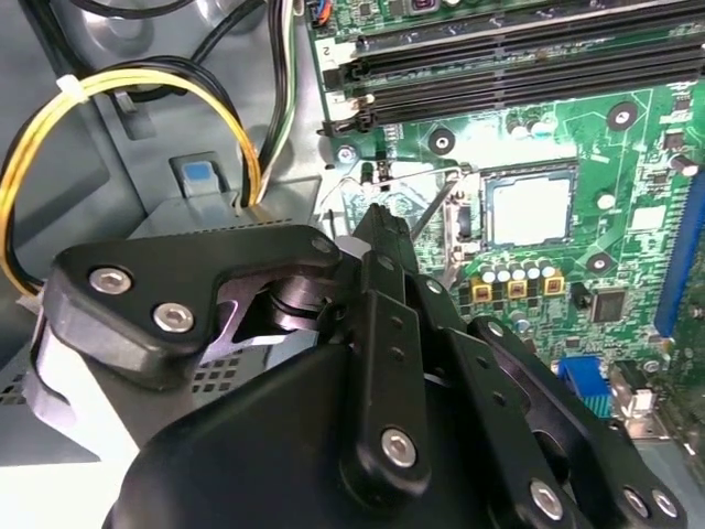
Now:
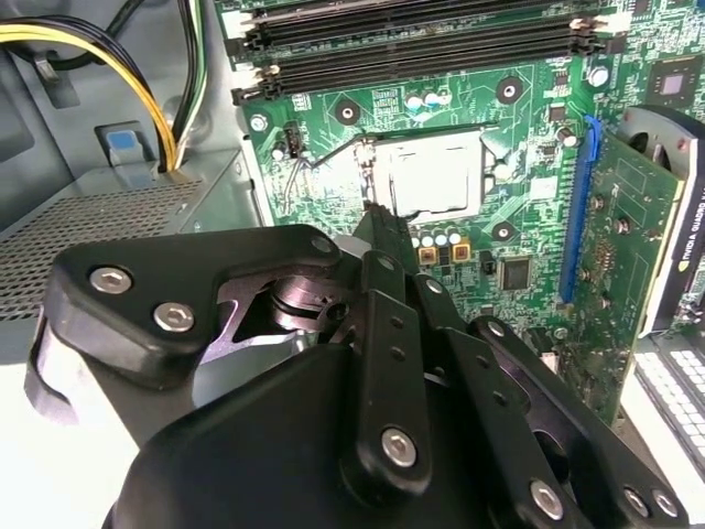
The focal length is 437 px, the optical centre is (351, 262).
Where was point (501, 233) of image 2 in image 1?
[597, 264]
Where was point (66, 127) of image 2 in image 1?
[140, 159]
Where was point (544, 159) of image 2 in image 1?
[653, 188]
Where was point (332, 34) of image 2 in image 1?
[435, 61]
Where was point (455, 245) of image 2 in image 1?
[548, 278]
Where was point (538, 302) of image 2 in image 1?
[629, 334]
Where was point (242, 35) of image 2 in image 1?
[343, 66]
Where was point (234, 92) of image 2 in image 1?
[327, 123]
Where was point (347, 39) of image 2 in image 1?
[449, 65]
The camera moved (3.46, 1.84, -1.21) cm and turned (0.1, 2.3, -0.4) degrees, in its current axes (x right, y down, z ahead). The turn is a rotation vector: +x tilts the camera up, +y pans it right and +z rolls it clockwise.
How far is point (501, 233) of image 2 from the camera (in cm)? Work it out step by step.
In image 1: (597, 264)
Lens distortion: small
Without the rotation = (597, 264) rotated by (-0.1, -2.3, 0.4) degrees = (574, 266)
Shift in x = 574 - 501 = 73 px
Pixels from centre = 574 - 351 = 223 px
Depth = (focal length × move right - pixels from centre × move ahead) / shift = (437 × 3.46 - 223 × (-1.21)) / 73 = (1512.02 - (-269.83)) / 73 = 1781.85 / 73 = 24.4 cm
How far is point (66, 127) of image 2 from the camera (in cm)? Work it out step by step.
In image 1: (140, 159)
Lens distortion: small
Without the rotation = (140, 159) rotated by (-0.1, -2.3, 0.4) degrees = (119, 156)
Shift in x = 119 - 66 = 53 px
Pixels from centre = 119 - 351 = -232 px
Depth = (focal length × move right - pixels from centre × move ahead) / shift = (437 × 3.46 - (-232) × (-1.21)) / 53 = (1512.02 - 280.72) / 53 = 1231.3 / 53 = 23.2 cm
